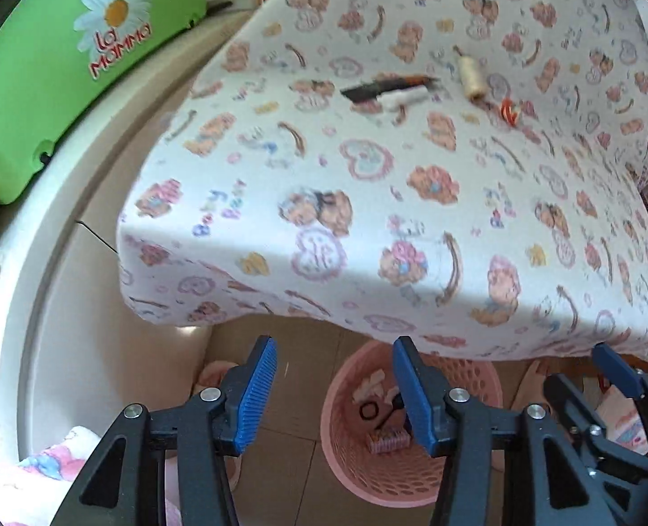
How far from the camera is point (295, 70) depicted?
21.1 centimetres

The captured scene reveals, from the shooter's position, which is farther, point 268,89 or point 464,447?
point 268,89

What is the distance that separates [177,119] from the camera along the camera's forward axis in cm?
18.0

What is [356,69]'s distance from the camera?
8.32 inches

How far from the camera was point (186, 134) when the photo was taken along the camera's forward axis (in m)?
0.170

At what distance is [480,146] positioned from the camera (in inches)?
6.79

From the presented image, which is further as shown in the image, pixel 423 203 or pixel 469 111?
pixel 469 111

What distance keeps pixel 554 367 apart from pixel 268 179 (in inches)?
29.70

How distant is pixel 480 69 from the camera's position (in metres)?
0.190

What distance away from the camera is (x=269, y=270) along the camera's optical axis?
5.34 inches

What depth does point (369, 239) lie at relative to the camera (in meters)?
0.133

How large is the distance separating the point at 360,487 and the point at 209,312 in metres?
0.269

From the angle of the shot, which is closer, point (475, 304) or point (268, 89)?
point (475, 304)

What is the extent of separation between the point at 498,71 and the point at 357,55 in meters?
0.153

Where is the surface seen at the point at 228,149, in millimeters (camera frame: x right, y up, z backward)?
(-62, 74, -161)

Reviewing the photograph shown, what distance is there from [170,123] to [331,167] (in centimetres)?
14.6

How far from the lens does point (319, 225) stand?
0.136 meters

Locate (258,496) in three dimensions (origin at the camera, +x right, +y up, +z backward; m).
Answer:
(-0.134, -0.456, -0.385)

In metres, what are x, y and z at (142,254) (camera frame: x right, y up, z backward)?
(-0.126, 0.007, -0.161)

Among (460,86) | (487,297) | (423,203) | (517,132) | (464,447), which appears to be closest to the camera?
(464,447)

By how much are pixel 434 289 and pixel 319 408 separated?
0.435 m

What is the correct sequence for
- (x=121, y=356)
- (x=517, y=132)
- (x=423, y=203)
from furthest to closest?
(x=121, y=356) → (x=517, y=132) → (x=423, y=203)

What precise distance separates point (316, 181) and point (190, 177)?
0.259 feet
